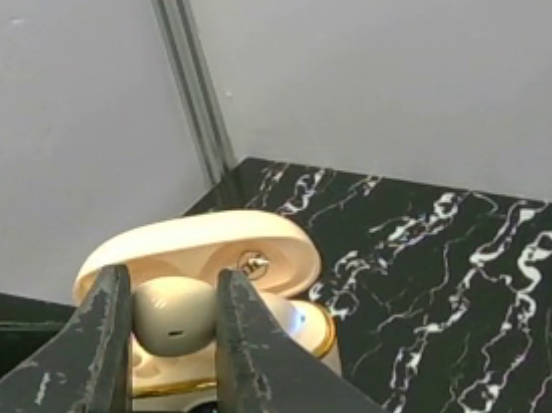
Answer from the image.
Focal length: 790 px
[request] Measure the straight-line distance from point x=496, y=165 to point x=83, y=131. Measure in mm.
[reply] approximately 416 mm
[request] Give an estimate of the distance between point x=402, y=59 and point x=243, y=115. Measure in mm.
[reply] approximately 232 mm
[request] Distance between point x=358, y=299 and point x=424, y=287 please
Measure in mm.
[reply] approximately 58 mm
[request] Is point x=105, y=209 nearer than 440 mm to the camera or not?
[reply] nope
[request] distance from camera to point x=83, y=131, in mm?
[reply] approximately 809 mm
